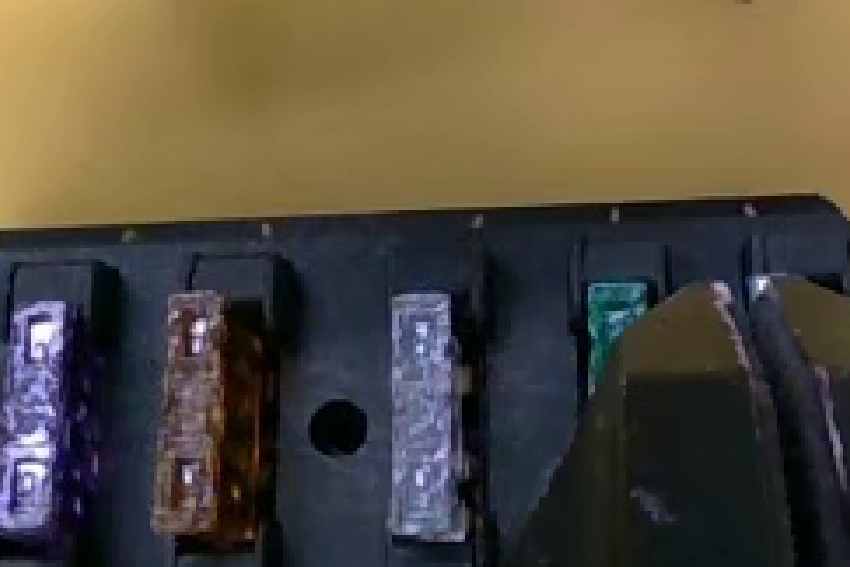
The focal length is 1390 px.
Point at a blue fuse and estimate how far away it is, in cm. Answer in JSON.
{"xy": [43, 477], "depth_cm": 10.5}
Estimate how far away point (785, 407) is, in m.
0.08
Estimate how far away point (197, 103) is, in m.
0.15
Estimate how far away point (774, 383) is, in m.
0.09
